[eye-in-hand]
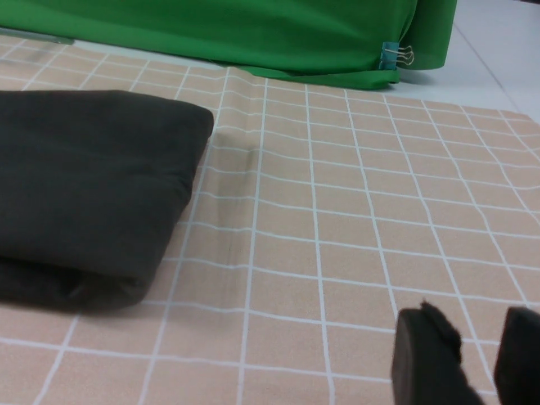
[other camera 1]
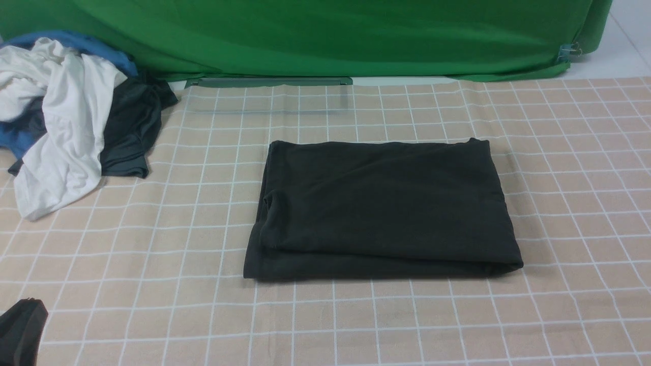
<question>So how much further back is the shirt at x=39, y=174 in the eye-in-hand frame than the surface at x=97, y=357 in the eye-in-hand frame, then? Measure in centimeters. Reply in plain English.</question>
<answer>My estimate is 5.3 cm.</answer>
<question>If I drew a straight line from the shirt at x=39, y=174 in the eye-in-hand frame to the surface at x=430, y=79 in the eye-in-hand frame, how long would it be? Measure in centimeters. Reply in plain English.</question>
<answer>~57.4 cm</answer>
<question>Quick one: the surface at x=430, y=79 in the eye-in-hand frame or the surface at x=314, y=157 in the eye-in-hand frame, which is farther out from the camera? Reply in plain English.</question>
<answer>Probably the surface at x=430, y=79 in the eye-in-hand frame.</answer>
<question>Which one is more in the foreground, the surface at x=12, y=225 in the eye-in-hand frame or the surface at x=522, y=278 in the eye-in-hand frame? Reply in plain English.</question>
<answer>The surface at x=12, y=225 in the eye-in-hand frame is the nearer one.</answer>
